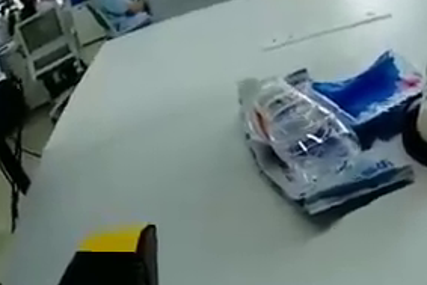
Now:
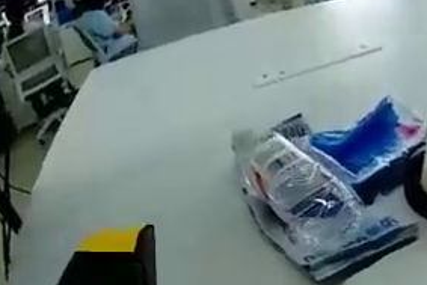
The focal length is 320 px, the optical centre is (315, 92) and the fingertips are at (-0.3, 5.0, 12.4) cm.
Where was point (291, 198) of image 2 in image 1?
[290, 138]
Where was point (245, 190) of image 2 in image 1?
[248, 135]
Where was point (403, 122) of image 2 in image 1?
[404, 77]
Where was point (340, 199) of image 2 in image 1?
[336, 136]
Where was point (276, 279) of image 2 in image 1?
[273, 216]
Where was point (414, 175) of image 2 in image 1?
[411, 122]
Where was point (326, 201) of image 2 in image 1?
[323, 137]
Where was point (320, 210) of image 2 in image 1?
[318, 149]
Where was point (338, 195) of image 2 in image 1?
[335, 133]
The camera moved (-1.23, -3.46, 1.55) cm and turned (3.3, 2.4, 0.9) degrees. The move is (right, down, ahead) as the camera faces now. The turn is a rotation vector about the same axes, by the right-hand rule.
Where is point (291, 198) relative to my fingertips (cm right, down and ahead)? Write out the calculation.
Same point in image 1: (290, 138)
Lens distortion: too large to triangulate
Depth: about 25.5 cm
Right of the camera: about -2.1 cm
Down from the camera: about 8.8 cm
From the fingertips = (right, down, depth) - fingertips = (-2.1, 8.8, 25.5) - (-0.3, 5.0, 12.4) = (-1.8, 3.8, 13.1) cm
Would closing now pinch that exact spot? no
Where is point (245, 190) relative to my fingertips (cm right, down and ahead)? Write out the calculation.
Same point in image 1: (248, 135)
Lens distortion: too large to triangulate
Depth: about 32.5 cm
Right of the camera: about -7.6 cm
Down from the camera: about 10.5 cm
From the fingertips = (right, down, depth) - fingertips = (-7.6, 10.5, 32.5) - (-0.3, 5.0, 12.4) = (-7.3, 5.5, 20.1) cm
Would closing now pinch that exact spot? no
